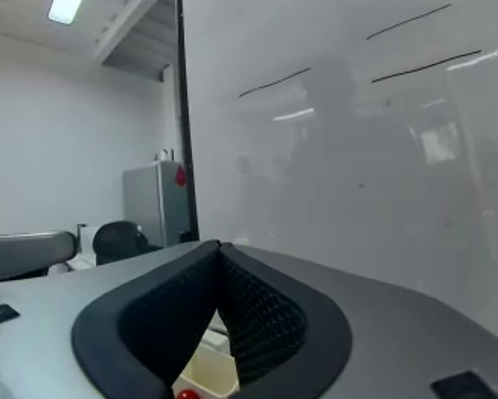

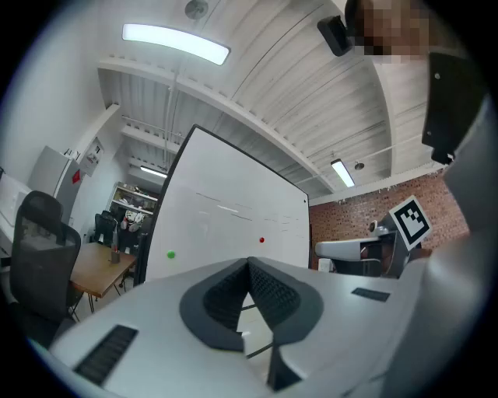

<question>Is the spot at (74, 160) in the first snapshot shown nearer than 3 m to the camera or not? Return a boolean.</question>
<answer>True</answer>
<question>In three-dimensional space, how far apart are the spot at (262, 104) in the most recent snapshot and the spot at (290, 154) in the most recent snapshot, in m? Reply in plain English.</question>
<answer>Measured in 3D, the distance from the spot at (262, 104) in the most recent snapshot to the spot at (290, 154) in the most recent snapshot is 1.1 m.</answer>
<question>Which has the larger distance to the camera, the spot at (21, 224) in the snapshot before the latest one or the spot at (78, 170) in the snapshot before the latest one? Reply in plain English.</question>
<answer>Ranking the spot at (21, 224) in the snapshot before the latest one and the spot at (78, 170) in the snapshot before the latest one by depth, the farther comes out as the spot at (78, 170) in the snapshot before the latest one.</answer>
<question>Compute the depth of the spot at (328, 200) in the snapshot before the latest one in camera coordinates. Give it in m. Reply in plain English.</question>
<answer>The depth of the spot at (328, 200) in the snapshot before the latest one is 0.3 m.</answer>
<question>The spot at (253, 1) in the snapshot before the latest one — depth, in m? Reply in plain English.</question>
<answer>The spot at (253, 1) in the snapshot before the latest one appears at a camera distance of 0.3 m.</answer>
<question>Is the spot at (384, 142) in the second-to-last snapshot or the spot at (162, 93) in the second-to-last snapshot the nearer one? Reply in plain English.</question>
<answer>In the comparison between the spot at (384, 142) in the second-to-last snapshot and the spot at (162, 93) in the second-to-last snapshot, the closer to the camera is the spot at (384, 142) in the second-to-last snapshot.</answer>
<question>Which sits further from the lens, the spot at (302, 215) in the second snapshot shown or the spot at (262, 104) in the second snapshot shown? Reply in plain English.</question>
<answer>Of the spot at (262, 104) in the second snapshot shown and the spot at (302, 215) in the second snapshot shown, the one sitting further away is the spot at (262, 104) in the second snapshot shown.</answer>
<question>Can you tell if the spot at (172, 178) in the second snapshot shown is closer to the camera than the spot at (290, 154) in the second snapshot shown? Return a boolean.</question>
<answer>True</answer>
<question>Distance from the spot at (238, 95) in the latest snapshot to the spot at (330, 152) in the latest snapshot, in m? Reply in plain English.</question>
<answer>The direct distance between the spot at (330, 152) in the latest snapshot and the spot at (238, 95) in the latest snapshot works out to 2.2 m.</answer>
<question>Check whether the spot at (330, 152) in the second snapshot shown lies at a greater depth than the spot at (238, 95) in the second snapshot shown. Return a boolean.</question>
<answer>True</answer>
